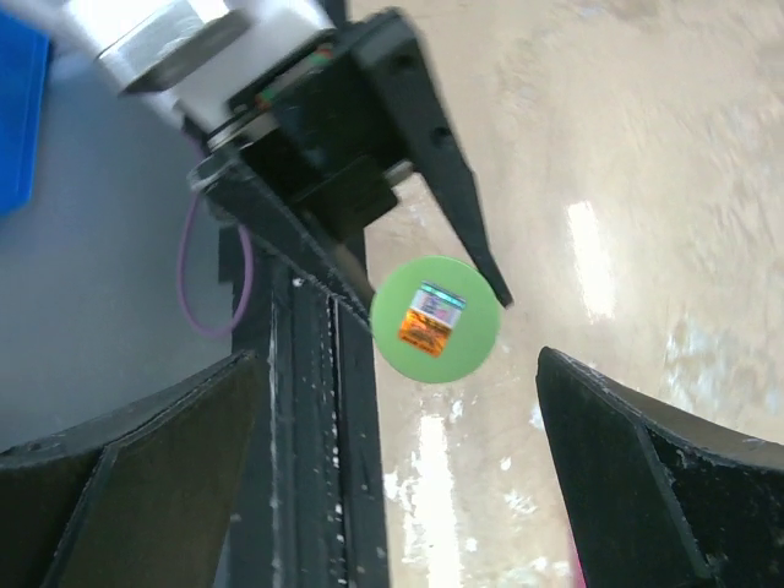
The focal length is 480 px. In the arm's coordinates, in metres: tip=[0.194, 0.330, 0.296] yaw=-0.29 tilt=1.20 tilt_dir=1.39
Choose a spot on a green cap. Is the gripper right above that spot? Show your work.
Green cap: at (436, 311)
Spot straight below the gripper: (496, 420)
Offset right in the picture ≈ 0.006 m (as if seen from straight overhead; perspective puts the point's pixel left of the landing spot)
Offset up in the picture ≈ 0.024 m
Picture right, in the arm's axes = (cos(yaw), sin(yaw)) = (cos(-0.29), sin(-0.29)) = (0.958, -0.286)
Picture up, in the arm's axes = (-sin(yaw), cos(yaw)) = (0.286, 0.958)
Move = offset right * picture right + offset up * picture up = 0.006 * (0.958, -0.286) + 0.024 * (0.286, 0.958) = (0.013, 0.021) m
New position = tip + move = (0.194, 0.330) + (0.013, 0.021) = (0.207, 0.351) m
Length of the move = sqrt(0.013^2 + 0.021^2) = 0.025 m
Lined up (within 0.02 m)? 0.025 >= 0.02, so no
